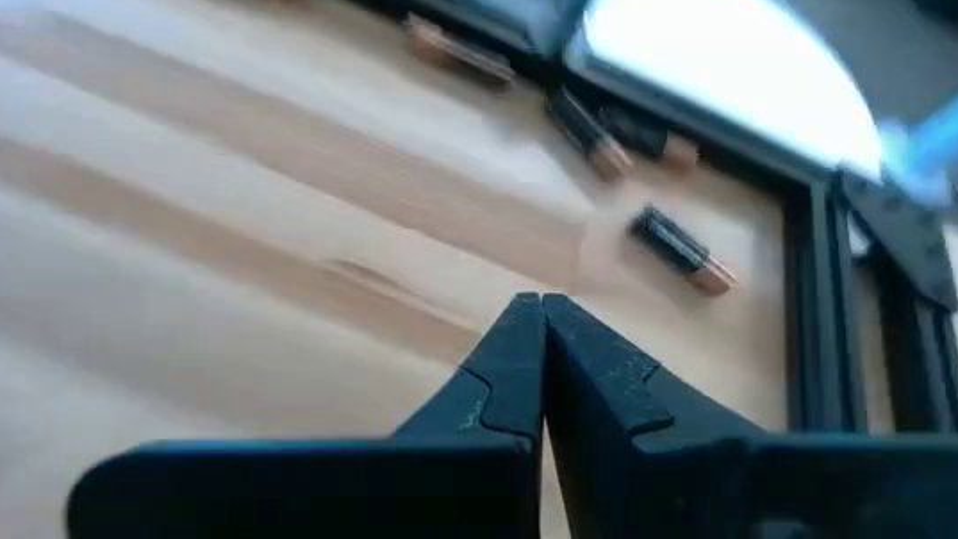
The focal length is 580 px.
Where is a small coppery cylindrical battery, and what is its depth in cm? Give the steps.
Pixel: (566, 111)
Opposite edges: (552, 94), (623, 174)
Size in pixels = sqrt((623 - 552)**2 + (174 - 94)**2) = 107 px
Actual size ~ 4.8 cm
Depth = focal length * actual size / size in pixels = 580 * 4.8 / 107 = 26.0 cm
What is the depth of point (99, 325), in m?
0.168
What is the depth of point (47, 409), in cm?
15.5
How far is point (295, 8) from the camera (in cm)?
25.0
